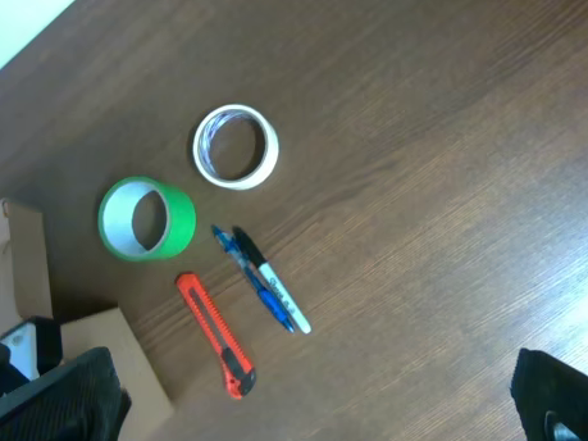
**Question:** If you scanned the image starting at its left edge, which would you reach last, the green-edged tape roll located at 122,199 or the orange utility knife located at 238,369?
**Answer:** the orange utility knife

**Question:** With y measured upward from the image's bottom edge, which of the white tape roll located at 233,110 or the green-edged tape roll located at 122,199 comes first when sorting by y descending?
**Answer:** the white tape roll

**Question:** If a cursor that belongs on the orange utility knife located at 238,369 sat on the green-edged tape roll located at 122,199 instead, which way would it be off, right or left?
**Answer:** left

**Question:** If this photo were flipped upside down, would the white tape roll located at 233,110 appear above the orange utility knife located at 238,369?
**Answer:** no

